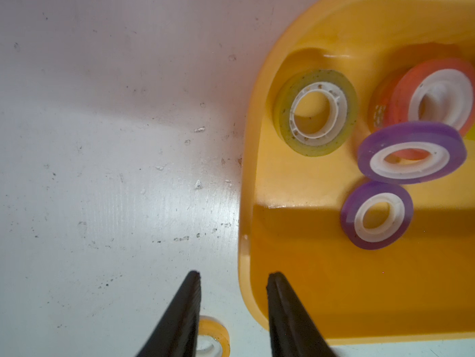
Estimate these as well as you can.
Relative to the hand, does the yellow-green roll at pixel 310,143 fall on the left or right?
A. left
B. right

B.

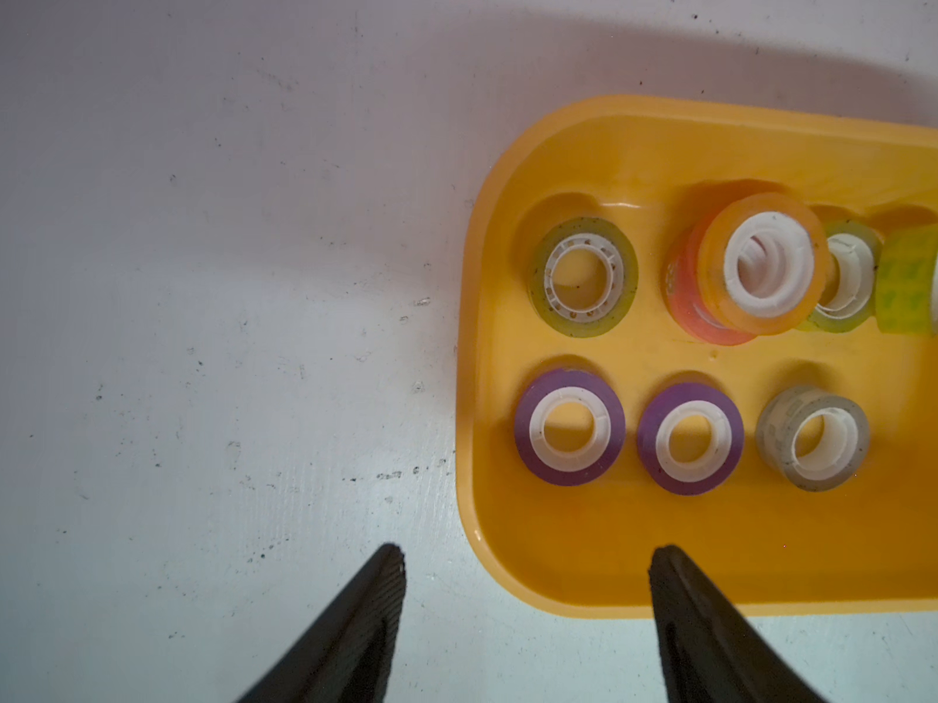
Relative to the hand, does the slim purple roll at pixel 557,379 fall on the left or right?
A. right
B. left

A.

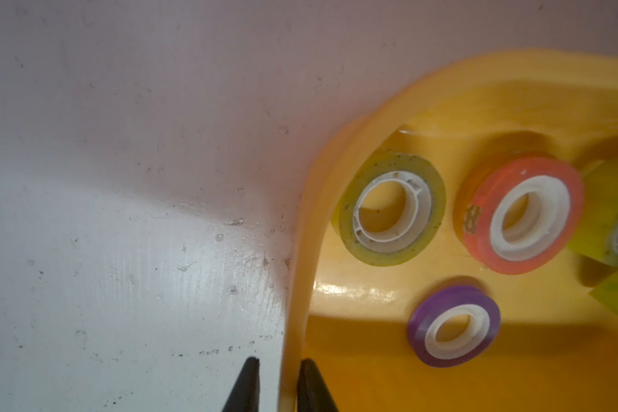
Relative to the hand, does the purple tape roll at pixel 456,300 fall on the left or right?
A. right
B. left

A.

